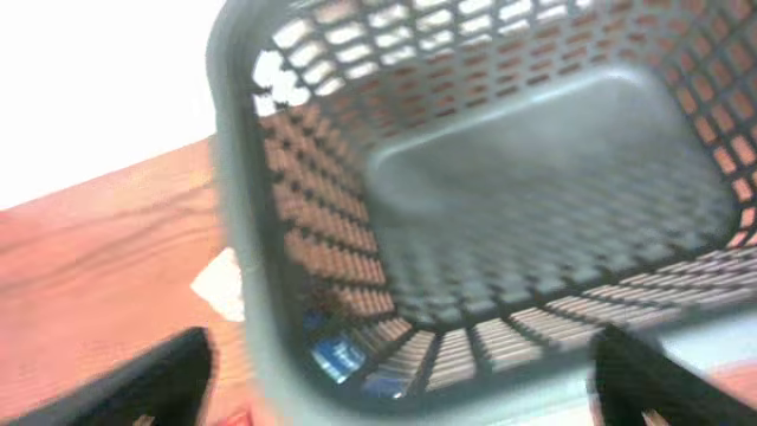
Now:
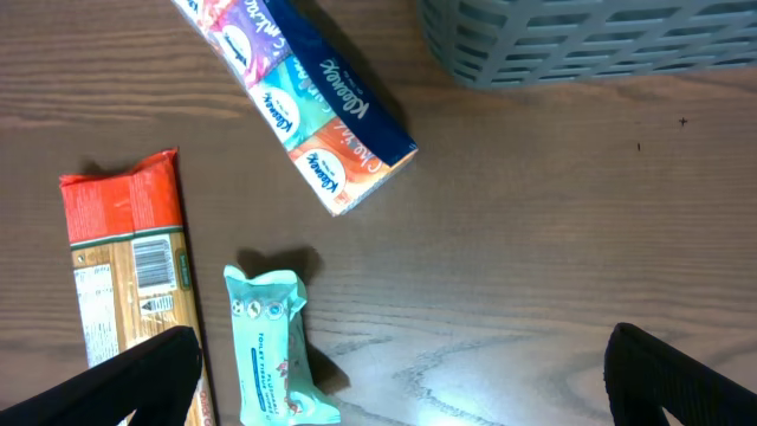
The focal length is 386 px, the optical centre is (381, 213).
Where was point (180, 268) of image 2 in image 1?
out of view
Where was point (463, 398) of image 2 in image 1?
out of view
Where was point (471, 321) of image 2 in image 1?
out of view
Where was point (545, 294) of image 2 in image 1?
out of view
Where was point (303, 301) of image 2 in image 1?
out of view
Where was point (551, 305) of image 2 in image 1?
out of view
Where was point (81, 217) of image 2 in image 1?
out of view
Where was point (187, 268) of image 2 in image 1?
out of view
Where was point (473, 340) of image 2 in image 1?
out of view
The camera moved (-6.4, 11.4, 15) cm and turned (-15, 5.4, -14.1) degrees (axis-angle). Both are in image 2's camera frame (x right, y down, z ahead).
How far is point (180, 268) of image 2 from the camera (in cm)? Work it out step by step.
Same point in image 1: out of view, so can't triangulate
Depth by eye ~ 30.6 cm
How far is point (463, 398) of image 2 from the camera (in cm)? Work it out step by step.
Same point in image 1: out of view, so can't triangulate
Depth by eye ~ 30.5 cm
